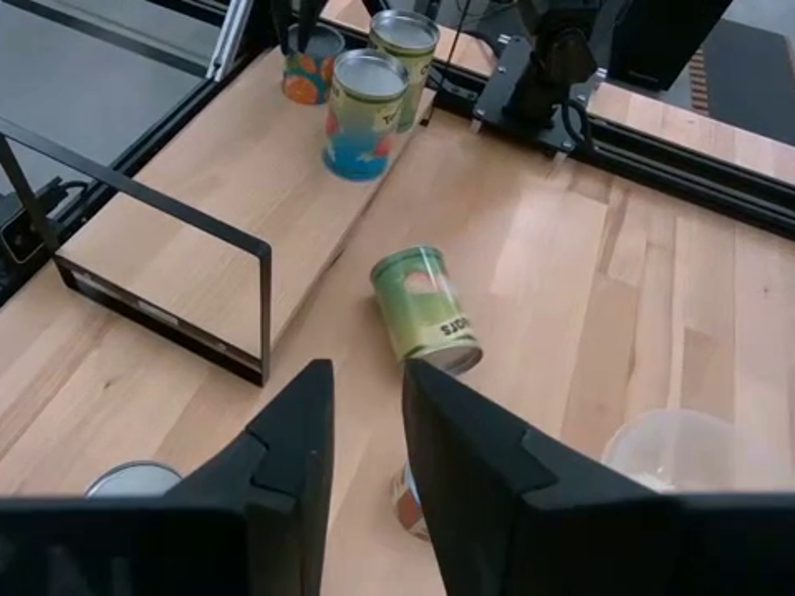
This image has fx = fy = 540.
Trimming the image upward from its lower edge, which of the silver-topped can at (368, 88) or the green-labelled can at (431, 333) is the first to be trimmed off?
the green-labelled can
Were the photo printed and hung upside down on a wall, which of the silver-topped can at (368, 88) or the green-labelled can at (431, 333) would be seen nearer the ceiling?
the green-labelled can
